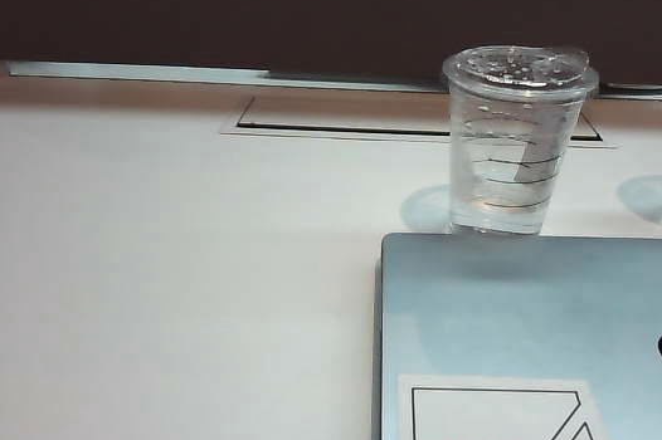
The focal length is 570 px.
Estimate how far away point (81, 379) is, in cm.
29.3
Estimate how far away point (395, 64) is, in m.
0.676
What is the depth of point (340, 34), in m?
0.655
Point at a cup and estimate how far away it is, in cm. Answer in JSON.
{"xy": [516, 96], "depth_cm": 33.3}
